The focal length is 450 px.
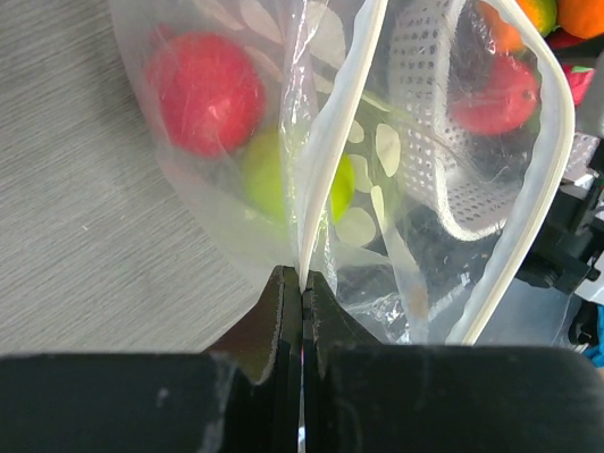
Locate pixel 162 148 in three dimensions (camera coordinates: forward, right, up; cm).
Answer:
(30.4, -9.5, 5.3)

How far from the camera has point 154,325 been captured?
0.355m

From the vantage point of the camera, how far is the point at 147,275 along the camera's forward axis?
13.31 inches

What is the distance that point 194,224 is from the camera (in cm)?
34.7

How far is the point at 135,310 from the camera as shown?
34.2 centimetres

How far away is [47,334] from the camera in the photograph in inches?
12.24

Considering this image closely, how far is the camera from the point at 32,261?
0.291m

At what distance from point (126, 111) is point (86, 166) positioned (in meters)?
0.044

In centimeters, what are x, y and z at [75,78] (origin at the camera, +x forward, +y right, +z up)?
(27.2, -13.9, 9.0)

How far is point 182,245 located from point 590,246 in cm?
39.0

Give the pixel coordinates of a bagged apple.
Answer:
(204,93)

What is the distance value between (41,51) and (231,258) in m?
0.191

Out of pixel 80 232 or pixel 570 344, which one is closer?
pixel 80 232

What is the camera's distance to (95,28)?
269mm

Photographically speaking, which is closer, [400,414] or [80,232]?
[400,414]

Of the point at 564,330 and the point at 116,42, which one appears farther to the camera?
the point at 564,330

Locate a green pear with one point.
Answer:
(269,173)

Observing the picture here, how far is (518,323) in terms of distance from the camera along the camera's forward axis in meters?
0.724

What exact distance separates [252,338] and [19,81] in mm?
253
